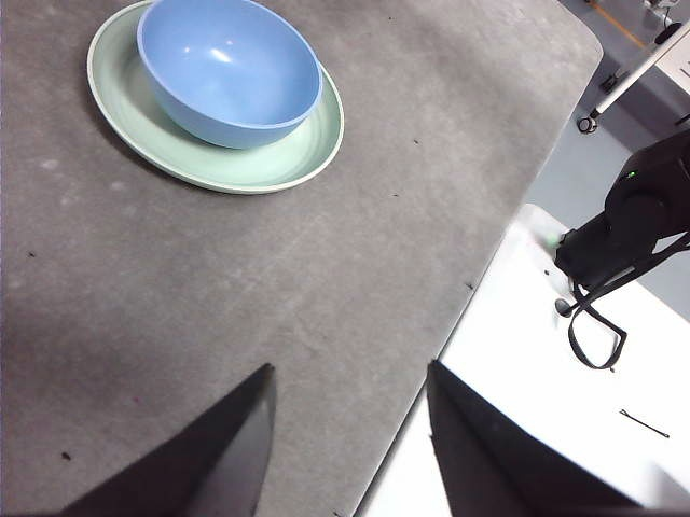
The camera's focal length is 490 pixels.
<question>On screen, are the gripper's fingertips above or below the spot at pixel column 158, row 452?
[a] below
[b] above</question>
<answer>[b] above</answer>
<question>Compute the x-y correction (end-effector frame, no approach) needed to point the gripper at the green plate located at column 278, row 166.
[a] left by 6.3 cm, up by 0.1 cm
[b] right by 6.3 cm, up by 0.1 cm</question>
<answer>[a] left by 6.3 cm, up by 0.1 cm</answer>
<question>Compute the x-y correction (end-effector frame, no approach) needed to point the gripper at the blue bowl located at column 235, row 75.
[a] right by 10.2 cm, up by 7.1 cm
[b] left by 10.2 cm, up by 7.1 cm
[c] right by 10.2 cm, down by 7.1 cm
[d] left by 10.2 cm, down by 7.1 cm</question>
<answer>[b] left by 10.2 cm, up by 7.1 cm</answer>
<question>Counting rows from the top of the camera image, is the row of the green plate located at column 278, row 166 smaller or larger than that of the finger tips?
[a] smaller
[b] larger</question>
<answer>[a] smaller</answer>
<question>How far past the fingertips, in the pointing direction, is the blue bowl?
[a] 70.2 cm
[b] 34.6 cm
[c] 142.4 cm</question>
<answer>[b] 34.6 cm</answer>
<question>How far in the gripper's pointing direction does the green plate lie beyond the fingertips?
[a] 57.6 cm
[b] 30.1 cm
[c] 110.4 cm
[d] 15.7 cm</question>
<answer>[b] 30.1 cm</answer>
